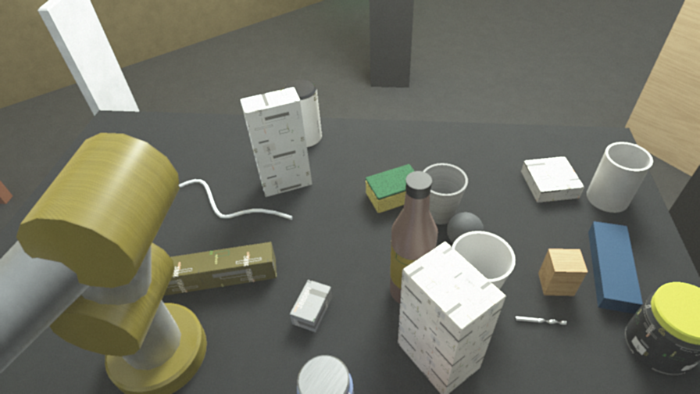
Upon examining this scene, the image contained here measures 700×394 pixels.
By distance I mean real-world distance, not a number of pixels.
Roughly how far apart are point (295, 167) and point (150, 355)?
0.386 m

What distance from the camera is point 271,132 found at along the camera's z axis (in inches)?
30.23

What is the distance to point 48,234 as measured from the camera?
0.375 m

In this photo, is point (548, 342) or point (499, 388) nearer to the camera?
point (499, 388)

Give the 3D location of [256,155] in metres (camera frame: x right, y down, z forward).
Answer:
(-0.157, -0.070, 0.789)

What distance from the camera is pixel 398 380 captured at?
0.618 metres

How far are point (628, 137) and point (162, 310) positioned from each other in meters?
0.897

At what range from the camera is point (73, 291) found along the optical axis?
1.419ft

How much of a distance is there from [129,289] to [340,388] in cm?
24.0

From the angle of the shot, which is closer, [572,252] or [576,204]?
[572,252]

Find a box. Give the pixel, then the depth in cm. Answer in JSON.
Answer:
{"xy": [447, 316], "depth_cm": 48.6}

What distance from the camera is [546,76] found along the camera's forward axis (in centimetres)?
268.3

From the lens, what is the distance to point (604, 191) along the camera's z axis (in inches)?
30.79

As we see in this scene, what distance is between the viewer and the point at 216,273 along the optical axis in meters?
0.704

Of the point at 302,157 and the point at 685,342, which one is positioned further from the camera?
the point at 302,157

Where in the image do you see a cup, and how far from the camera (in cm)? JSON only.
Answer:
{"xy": [445, 184], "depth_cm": 80.5}

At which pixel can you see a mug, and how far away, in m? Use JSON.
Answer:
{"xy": [616, 179], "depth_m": 0.753}

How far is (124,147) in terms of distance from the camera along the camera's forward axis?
422 mm

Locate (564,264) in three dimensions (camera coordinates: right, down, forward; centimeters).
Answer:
(30.1, 9.5, 65.9)

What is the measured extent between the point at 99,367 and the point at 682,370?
2.521ft
